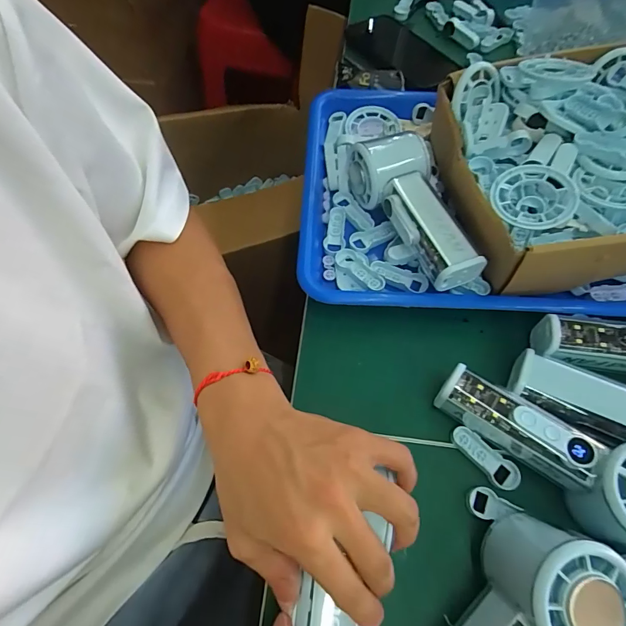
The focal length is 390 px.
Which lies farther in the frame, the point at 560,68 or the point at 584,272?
the point at 560,68

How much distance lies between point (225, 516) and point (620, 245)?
298 mm

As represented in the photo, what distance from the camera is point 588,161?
299mm

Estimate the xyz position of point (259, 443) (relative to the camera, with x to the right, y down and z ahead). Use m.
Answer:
(-0.029, 0.070, 0.210)

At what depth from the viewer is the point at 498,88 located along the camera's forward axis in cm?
34.2

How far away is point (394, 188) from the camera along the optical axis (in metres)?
0.330

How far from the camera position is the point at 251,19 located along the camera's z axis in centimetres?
81.5

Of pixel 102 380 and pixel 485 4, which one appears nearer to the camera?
pixel 102 380

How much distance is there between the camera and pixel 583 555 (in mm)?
195

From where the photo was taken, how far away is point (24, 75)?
0.540 ft

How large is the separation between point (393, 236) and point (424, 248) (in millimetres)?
45

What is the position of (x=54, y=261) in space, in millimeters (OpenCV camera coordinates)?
(-132, -26, 200)

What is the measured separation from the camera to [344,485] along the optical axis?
0.197 m

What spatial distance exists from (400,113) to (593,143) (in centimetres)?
18.7

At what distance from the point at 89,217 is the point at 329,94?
0.958 feet

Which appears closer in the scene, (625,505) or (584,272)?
(625,505)

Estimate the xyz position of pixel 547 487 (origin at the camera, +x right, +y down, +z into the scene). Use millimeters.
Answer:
(161, 120, 268)

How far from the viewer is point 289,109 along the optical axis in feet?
2.529

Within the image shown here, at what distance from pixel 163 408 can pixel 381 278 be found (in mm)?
201

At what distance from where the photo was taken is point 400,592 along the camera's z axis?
25.7cm

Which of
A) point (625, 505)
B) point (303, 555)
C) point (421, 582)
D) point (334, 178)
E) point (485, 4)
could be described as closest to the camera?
point (303, 555)

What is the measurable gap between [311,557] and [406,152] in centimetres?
31.0

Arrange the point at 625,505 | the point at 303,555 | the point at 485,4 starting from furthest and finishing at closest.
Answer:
the point at 485,4, the point at 625,505, the point at 303,555
